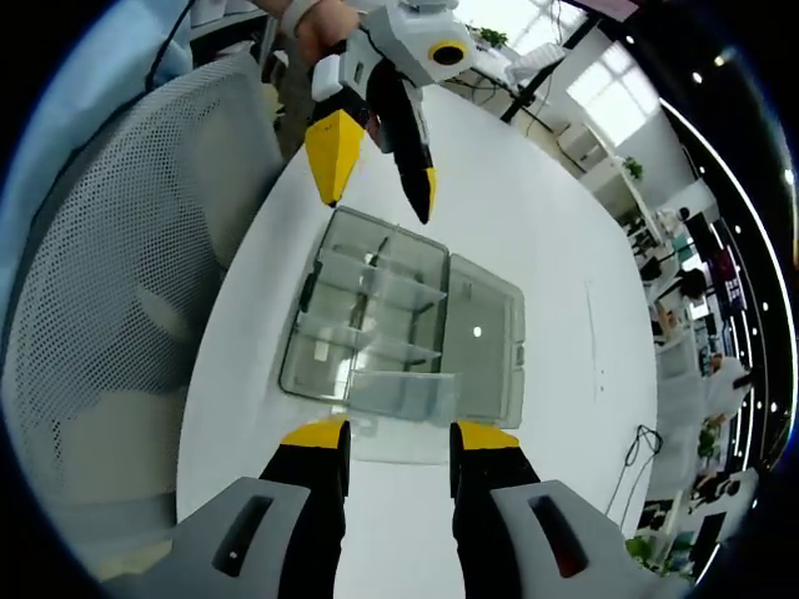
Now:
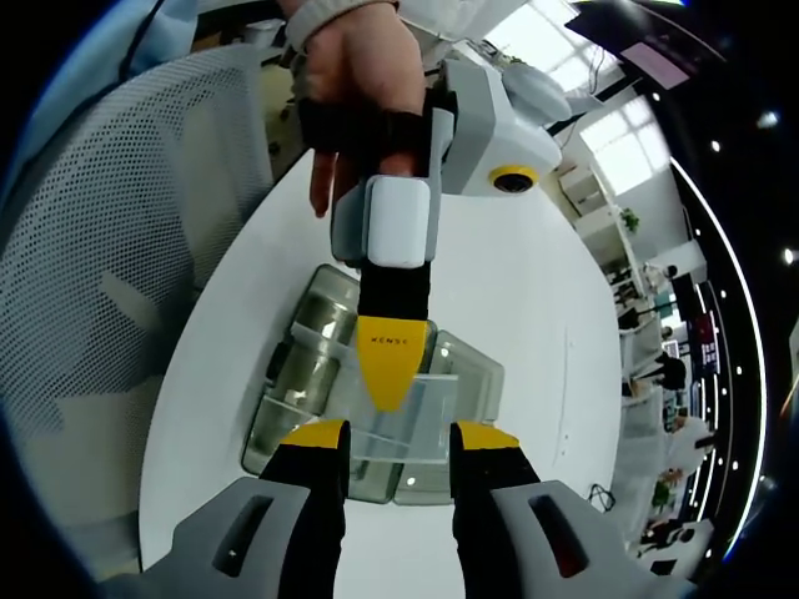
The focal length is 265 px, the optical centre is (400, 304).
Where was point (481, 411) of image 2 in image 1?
[508, 336]
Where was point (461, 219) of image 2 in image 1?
[457, 174]
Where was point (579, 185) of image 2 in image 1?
[578, 142]
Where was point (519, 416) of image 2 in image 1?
[550, 344]
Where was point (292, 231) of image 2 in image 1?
[307, 200]
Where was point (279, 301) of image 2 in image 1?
[304, 254]
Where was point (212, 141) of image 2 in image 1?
[227, 136]
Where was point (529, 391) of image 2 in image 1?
[555, 323]
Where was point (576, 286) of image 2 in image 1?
[585, 228]
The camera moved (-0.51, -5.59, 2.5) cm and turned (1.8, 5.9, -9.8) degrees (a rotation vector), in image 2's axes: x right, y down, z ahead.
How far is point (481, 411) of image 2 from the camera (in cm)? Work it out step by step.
In image 1: (508, 336)
Lens distortion: too large to triangulate
Depth by eye ≈ 26.2 cm
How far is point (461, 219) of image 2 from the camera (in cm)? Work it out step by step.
In image 1: (457, 174)
Lens distortion: too large to triangulate
Depth by eye ≈ 37.9 cm
